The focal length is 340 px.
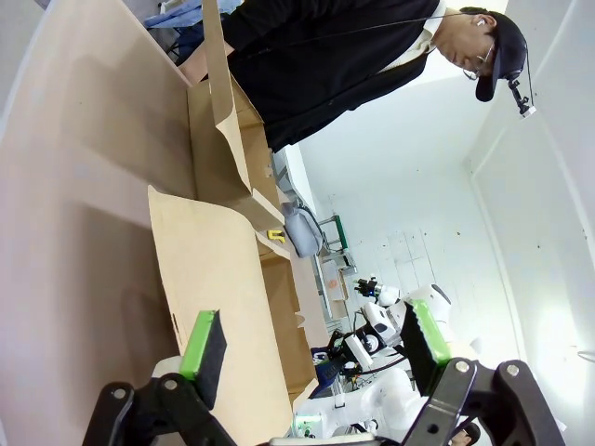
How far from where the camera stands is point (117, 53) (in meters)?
0.35

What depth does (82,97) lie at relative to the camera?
10.81 inches

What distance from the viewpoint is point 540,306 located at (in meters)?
2.97

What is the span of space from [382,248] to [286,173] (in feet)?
8.54

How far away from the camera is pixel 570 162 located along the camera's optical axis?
223.3cm

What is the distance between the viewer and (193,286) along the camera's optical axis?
265 mm

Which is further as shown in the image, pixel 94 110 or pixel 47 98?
pixel 94 110

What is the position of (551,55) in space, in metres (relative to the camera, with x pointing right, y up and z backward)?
(2.183, 1.480, -2.016)

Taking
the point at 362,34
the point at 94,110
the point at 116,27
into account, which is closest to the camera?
the point at 94,110

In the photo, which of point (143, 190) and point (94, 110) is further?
point (143, 190)

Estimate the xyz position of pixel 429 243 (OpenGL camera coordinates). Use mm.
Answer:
(1577, -191, -3829)

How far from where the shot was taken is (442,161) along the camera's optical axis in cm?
381.4

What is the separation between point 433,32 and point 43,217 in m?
0.87

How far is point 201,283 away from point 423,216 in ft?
13.07

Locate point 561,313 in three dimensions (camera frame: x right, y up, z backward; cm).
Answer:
(271.4, -88.2, -263.5)

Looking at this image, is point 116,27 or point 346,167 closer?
point 116,27

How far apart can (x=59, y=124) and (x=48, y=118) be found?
14mm

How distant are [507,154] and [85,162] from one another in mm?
3909

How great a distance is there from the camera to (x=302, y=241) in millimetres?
1108

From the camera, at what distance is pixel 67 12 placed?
9.88 inches

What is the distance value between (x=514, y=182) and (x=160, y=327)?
383.9 centimetres

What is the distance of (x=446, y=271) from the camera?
12.225ft

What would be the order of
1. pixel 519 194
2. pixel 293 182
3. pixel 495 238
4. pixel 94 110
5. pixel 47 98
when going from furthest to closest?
pixel 495 238, pixel 519 194, pixel 293 182, pixel 94 110, pixel 47 98
